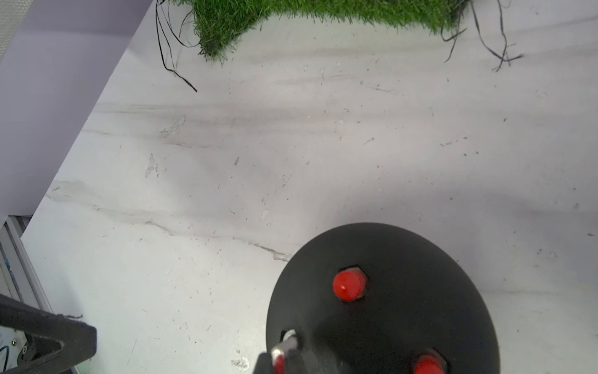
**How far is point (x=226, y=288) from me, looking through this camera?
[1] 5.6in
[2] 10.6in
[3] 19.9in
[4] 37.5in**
[2] 10.6in

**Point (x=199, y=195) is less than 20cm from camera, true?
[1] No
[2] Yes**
[1] No

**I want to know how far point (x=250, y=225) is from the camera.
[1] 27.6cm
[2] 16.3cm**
[1] 27.6cm

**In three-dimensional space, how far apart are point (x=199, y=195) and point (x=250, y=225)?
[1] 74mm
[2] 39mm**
[1] 74mm

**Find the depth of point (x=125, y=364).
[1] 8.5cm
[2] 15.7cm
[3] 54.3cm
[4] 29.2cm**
[4] 29.2cm

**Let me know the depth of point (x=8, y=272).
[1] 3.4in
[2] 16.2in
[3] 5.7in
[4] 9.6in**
[2] 16.2in

